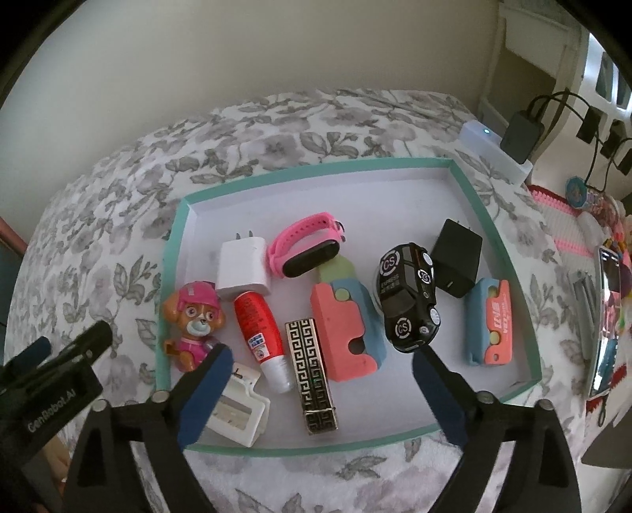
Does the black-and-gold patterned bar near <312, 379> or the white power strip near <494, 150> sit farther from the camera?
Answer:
white power strip
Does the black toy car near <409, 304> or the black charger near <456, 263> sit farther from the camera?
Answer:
black charger
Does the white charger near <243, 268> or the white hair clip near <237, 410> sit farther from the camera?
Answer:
white charger
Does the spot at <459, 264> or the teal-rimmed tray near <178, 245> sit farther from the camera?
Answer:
teal-rimmed tray near <178, 245>
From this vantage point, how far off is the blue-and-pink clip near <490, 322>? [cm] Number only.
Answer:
14.8
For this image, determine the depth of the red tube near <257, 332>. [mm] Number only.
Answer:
162
